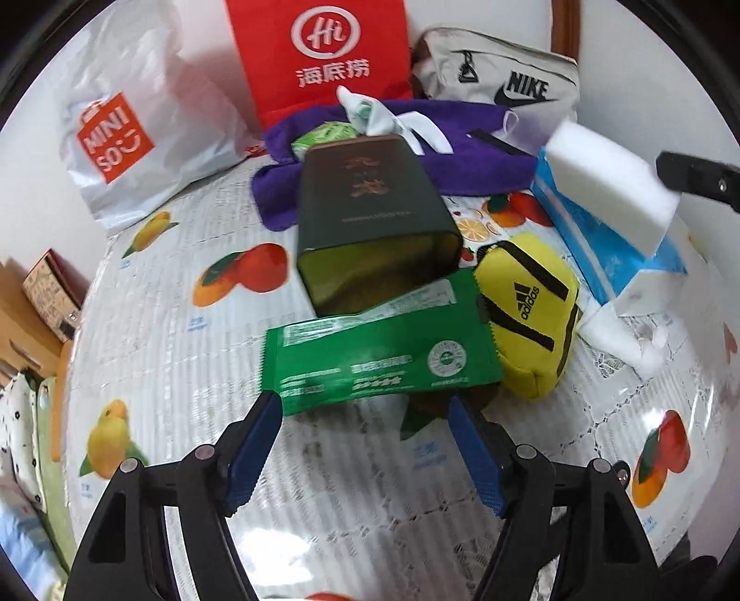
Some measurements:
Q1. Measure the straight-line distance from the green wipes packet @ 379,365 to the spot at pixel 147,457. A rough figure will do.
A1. About 16 centimetres.

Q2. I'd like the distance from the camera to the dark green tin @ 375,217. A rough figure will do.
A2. Its depth is about 13 centimetres.

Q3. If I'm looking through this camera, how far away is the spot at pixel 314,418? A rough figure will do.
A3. Approximately 14 centimetres.

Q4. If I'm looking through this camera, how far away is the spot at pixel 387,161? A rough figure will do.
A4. Roughly 15 centimetres from the viewpoint.

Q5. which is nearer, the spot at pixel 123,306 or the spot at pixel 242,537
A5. Closer: the spot at pixel 242,537

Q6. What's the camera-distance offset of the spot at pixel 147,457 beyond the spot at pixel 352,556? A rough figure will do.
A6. Roughly 3 centimetres.

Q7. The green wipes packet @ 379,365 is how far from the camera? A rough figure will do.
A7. Its depth is about 13 centimetres.

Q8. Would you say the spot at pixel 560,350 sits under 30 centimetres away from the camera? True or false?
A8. true

